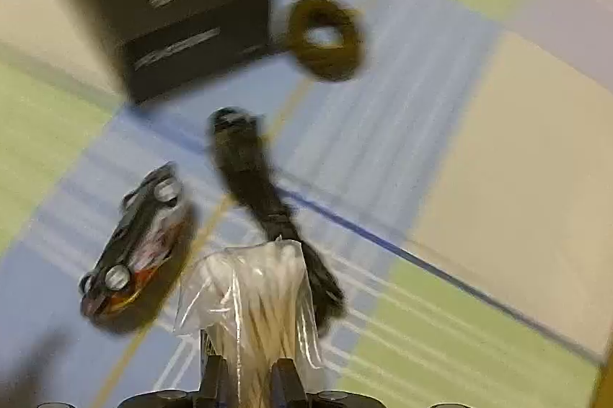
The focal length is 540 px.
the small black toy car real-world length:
5.9cm
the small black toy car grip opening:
2.1cm
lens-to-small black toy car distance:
18.2cm
